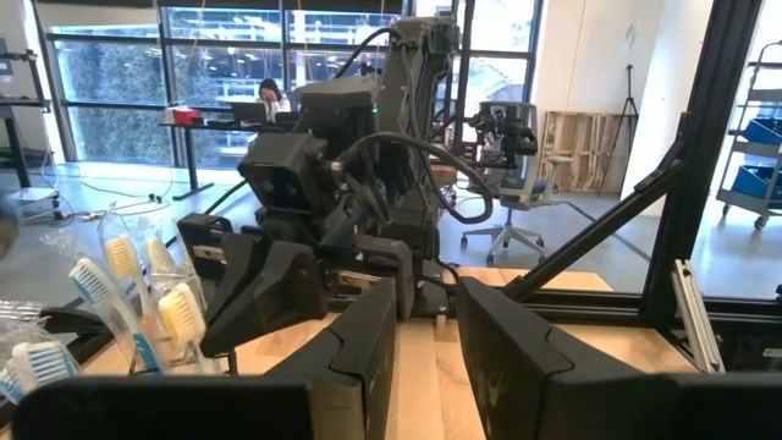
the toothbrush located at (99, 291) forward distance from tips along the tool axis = 5 inches
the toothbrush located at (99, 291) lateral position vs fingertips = 8 inches left
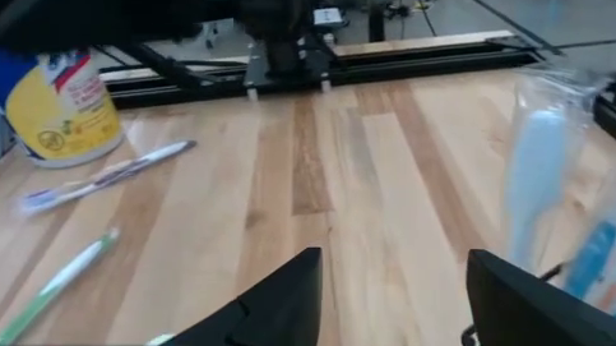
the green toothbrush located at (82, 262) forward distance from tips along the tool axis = 8 inches
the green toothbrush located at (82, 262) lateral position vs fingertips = 9 inches left
